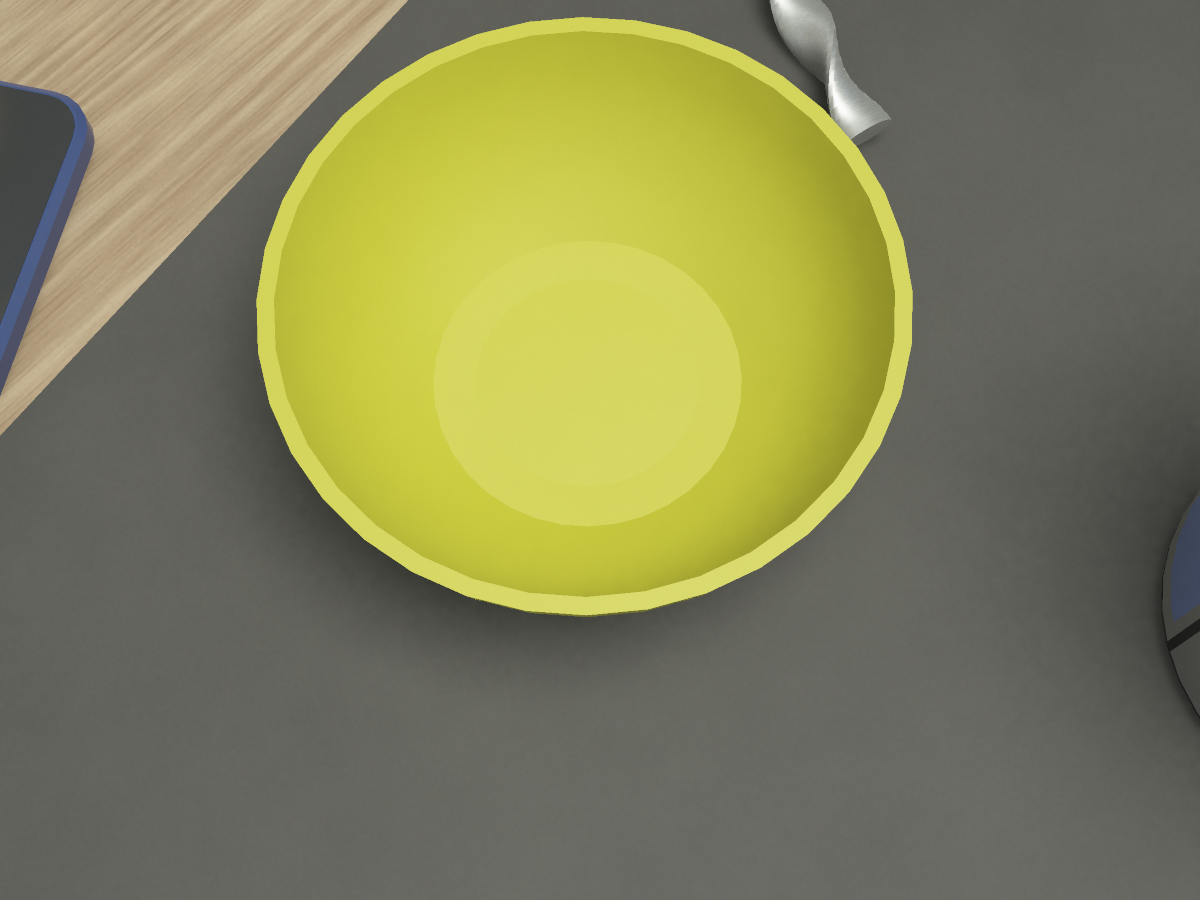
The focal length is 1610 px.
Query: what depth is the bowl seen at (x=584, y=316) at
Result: 31.7 cm
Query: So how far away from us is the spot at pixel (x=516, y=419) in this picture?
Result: 31.0 cm
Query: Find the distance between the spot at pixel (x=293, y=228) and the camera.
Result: 28.3 cm
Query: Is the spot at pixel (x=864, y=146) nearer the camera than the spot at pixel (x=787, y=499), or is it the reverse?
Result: The spot at pixel (x=787, y=499)
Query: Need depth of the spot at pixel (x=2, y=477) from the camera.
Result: 31.1 cm
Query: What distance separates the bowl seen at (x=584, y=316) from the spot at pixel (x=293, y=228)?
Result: 6.3 cm
